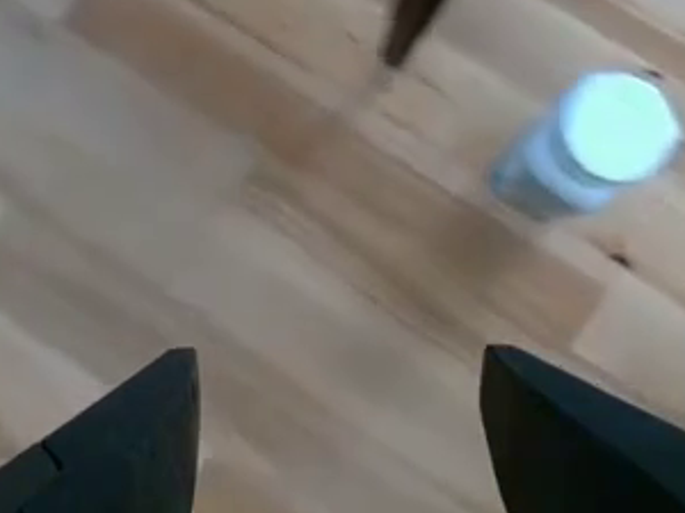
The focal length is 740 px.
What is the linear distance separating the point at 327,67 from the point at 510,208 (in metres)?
0.109

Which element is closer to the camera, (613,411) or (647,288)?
(613,411)

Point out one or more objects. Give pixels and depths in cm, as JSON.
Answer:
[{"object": "white bottle", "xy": [587, 147], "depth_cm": 27.0}]

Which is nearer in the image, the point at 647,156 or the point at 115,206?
the point at 647,156

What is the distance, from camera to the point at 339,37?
35.7 centimetres

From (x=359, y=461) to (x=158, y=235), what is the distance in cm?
14.1

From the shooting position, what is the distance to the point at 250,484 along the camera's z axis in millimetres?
339

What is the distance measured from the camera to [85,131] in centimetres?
35.0

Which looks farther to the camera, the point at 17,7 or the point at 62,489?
the point at 17,7

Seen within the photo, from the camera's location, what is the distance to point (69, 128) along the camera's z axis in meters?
0.349

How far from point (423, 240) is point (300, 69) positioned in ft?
0.331

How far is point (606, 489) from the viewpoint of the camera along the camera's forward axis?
0.252 feet

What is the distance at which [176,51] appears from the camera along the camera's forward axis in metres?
0.354

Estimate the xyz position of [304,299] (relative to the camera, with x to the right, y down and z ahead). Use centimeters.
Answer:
(-1.8, 2.0, 34.6)

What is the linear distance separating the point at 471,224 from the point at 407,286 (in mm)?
41

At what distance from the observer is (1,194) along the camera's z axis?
346 millimetres

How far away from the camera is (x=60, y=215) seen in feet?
1.135

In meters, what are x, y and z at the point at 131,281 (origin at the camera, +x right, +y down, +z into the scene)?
(-0.100, 0.012, 0.345)
